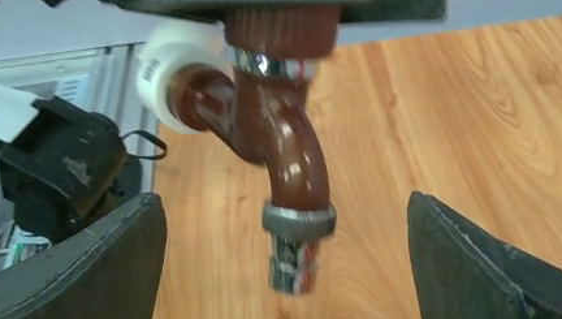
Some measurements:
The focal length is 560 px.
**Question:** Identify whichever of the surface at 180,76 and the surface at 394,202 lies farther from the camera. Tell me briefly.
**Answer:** The surface at 394,202, by depth.

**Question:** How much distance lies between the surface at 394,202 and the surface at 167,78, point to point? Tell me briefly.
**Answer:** About 33.1cm.

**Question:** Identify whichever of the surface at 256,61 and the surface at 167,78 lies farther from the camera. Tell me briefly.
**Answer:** The surface at 167,78 is the more distant one.

